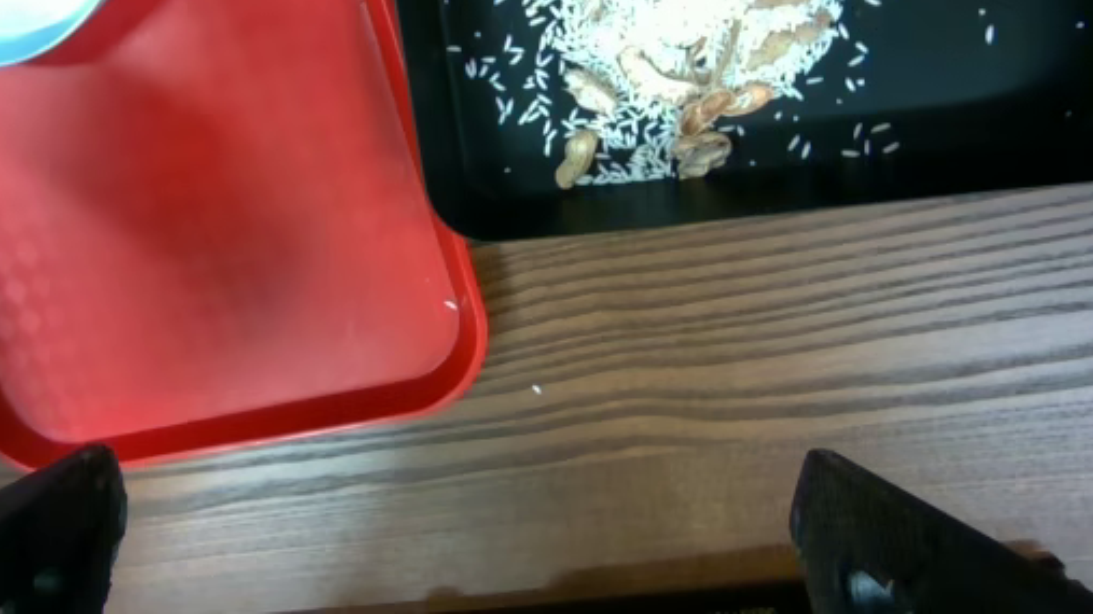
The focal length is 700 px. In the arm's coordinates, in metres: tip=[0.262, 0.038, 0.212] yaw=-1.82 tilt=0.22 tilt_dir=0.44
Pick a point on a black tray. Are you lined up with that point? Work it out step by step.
Black tray: pixel (1016, 115)
Going straight down, the gripper lands at: (530, 177)
Gap right in the image ≈ 0.185 m
Gap up in the image ≈ 0.031 m
Image right, in the arm's axes = (cos(yaw), sin(yaw)) = (cos(-1.82), sin(-1.82)) = (-0.247, -0.969)
Image up, in the arm's axes = (-sin(yaw), cos(yaw)) = (0.969, -0.247)
Move = gap right × image right + gap up × image up = 0.185 × (-0.247, -0.969) + 0.031 × (0.969, -0.247) = (-0.016, -0.187) m
Target = tip + move = (0.262, 0.038) + (-0.016, -0.187) = (0.246, -0.149) m
Length of the move = √((-0.016)² + (-0.187)²) = 0.188 m
Lined up (within 0.02 m)? 0.188 ≥ 0.02, so no
